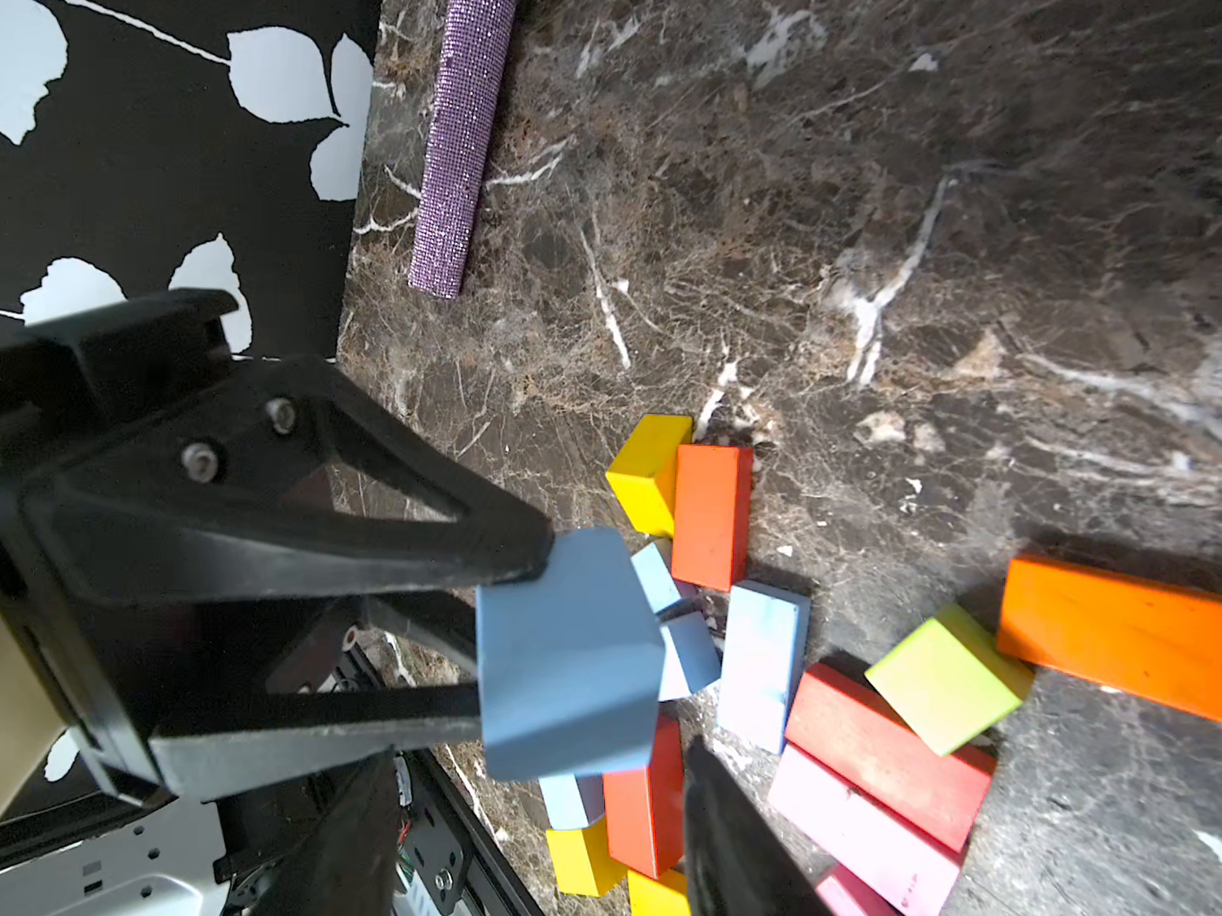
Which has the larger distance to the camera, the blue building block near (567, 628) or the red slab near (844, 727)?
The red slab is farther.
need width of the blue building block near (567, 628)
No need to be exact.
Looks like 3 cm.
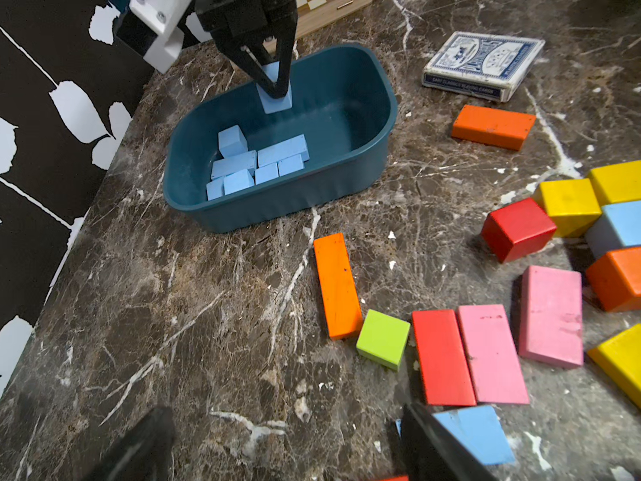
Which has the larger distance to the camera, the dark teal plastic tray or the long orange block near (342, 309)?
The dark teal plastic tray is farther.
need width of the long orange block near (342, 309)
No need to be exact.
Looks like 3 cm.
